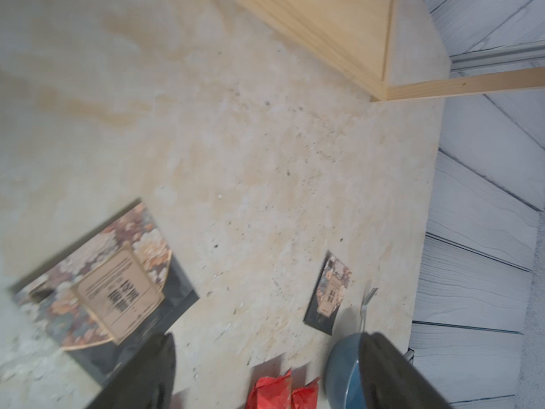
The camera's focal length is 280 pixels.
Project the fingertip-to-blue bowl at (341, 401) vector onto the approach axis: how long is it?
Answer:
about 14.4 cm
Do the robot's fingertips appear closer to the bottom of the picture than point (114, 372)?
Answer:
no
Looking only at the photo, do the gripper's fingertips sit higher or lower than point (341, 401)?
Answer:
higher
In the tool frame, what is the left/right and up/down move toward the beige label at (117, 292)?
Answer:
9.2 cm to the left / 5.7 cm down
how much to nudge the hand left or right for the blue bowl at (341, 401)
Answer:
10.5 cm to the right
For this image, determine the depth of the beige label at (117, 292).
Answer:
about 18.5 cm
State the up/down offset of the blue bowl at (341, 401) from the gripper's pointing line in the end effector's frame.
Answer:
31.7 cm down
